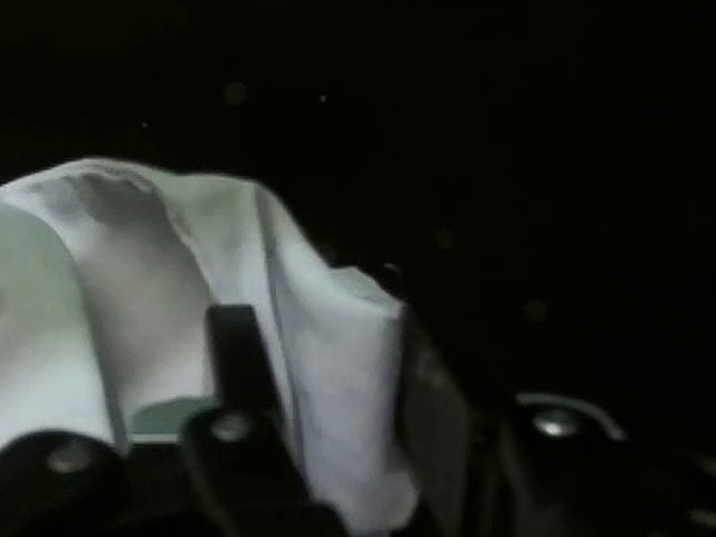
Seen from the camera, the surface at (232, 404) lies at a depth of 13.9 cm.
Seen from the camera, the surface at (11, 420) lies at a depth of 14.9 cm.
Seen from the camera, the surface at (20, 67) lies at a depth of 26.3 cm.
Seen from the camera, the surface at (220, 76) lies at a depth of 27.5 cm.
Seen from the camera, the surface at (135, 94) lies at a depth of 27.1 cm.
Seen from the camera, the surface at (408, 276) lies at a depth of 29.5 cm.
